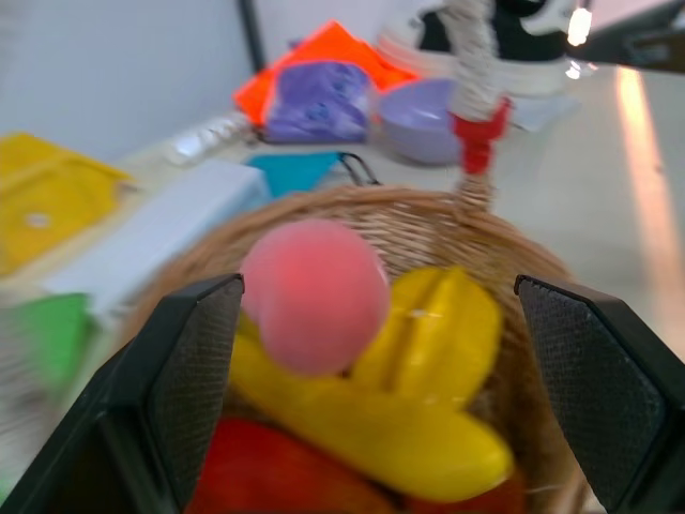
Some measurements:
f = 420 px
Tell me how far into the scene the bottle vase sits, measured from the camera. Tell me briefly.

The camera can't see the bottle vase from here.

